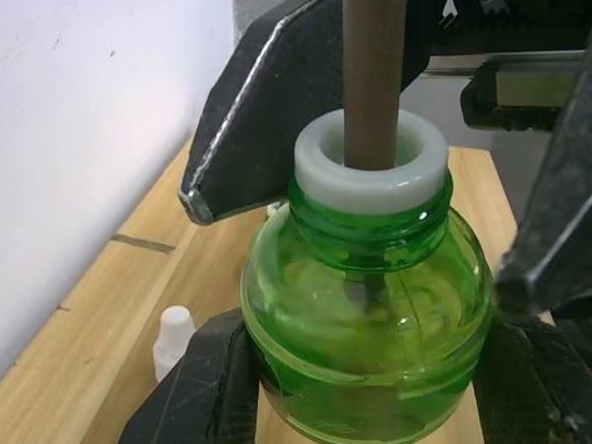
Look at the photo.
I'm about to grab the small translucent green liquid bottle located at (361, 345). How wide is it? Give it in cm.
3.9

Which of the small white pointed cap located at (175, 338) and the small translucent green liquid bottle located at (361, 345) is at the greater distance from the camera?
small white pointed cap

